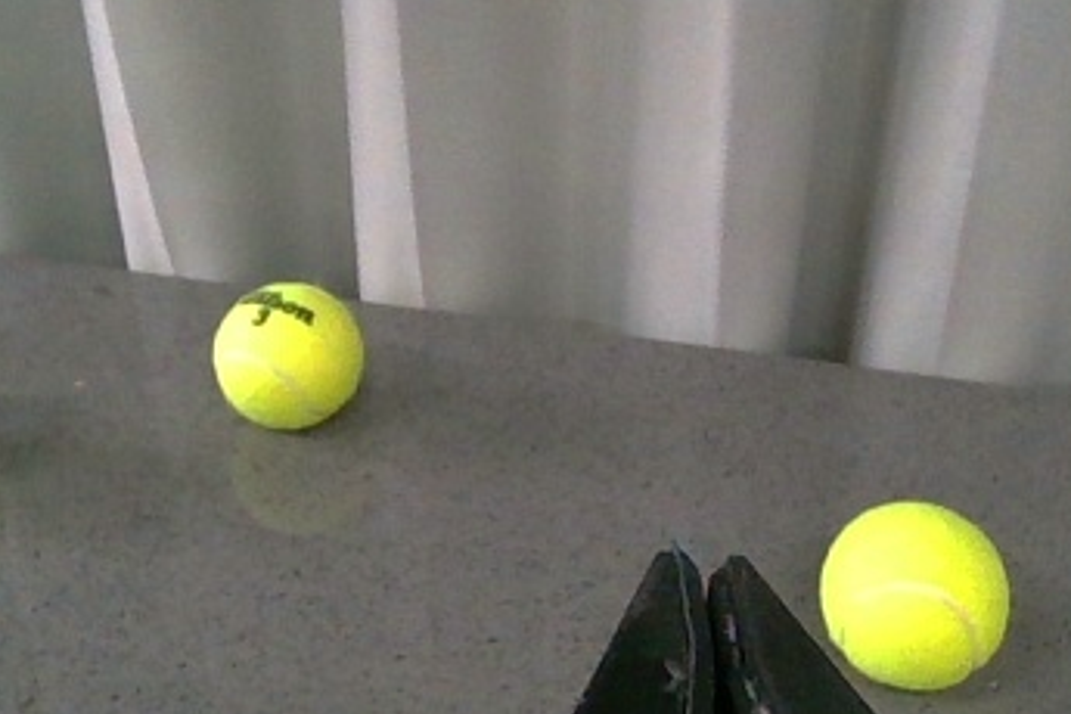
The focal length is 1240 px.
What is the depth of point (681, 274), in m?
0.65
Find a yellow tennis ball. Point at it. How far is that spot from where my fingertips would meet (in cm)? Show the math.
Where the fingertips would meet: pixel (669, 588), depth ≈ 10.0 cm
Yellow tennis ball: pixel (914, 582), depth ≈ 43.2 cm
Forward = object depth - fingertip depth = 43.2 - 10.0 = 33.2 cm
Right of the fingertips ≈ 11.2 cm
Down from the fingertips ≈ 7.3 cm
Total distance = √(forward² + right² + down²) = √(33.2² + 11.2² + 7.3²) = 35.8 cm
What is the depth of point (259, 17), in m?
0.65
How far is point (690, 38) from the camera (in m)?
0.58
